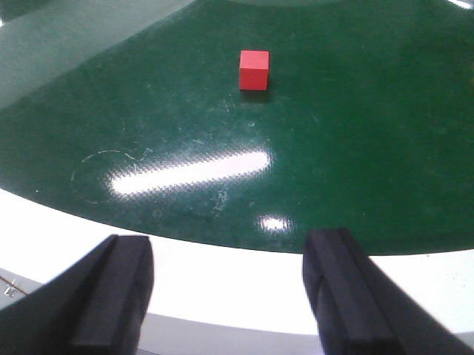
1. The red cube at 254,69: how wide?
Around 1.4in, I'd say.
